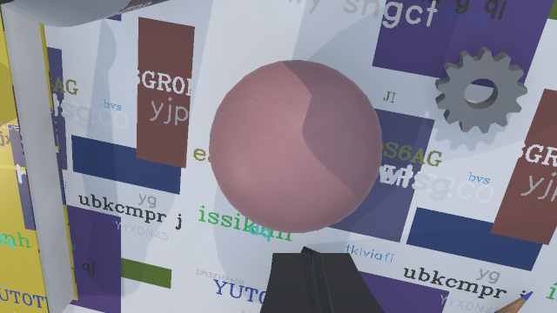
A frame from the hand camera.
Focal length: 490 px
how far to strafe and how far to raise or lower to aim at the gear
right: 79 millimeters / up: 13 millimeters

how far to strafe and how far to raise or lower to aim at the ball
left: 1 millimeter / up: 11 millimeters

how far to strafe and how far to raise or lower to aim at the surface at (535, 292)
right: 119 millimeters / down: 80 millimeters

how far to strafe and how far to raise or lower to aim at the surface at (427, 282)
right: 70 millimeters / down: 81 millimeters

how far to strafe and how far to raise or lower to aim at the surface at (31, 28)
left: 116 millimeters / up: 41 millimeters

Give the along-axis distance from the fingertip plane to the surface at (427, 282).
111 millimeters

